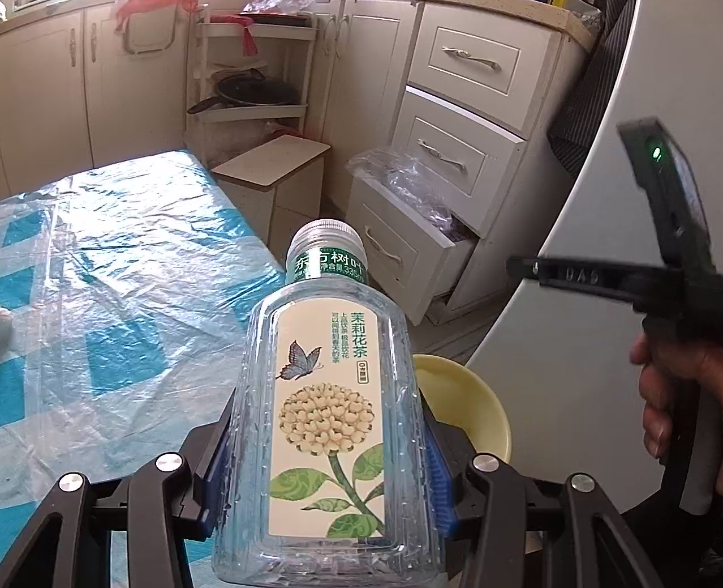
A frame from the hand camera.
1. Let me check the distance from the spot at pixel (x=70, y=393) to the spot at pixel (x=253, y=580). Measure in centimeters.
around 17.9 centimetres
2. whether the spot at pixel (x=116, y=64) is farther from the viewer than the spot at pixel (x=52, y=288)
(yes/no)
yes
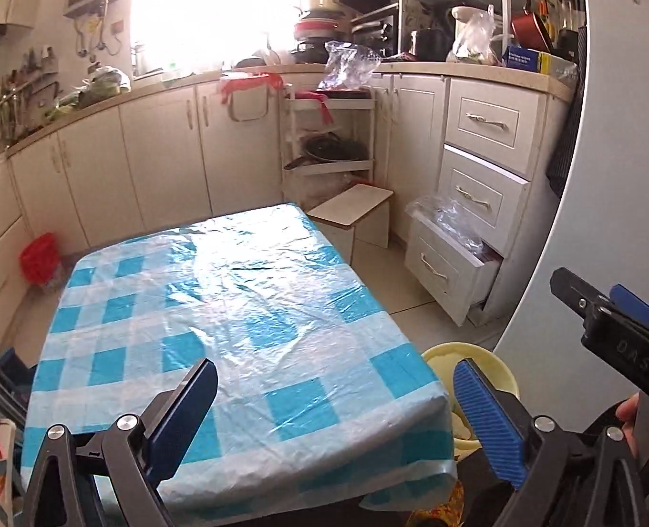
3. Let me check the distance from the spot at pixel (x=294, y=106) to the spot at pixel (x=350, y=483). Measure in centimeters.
around 112.5 centimetres
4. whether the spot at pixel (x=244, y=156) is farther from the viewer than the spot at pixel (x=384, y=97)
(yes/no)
yes
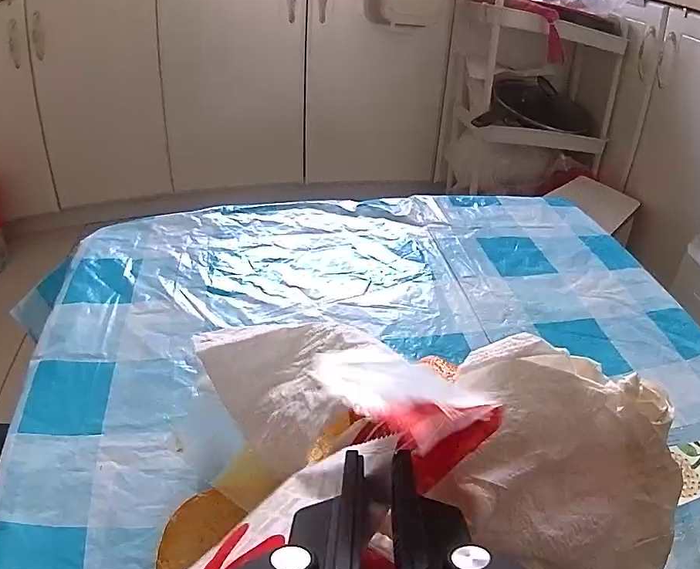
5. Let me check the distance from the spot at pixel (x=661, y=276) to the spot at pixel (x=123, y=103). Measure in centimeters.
around 136.4 centimetres
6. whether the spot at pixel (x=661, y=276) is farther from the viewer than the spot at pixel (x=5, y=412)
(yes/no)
yes
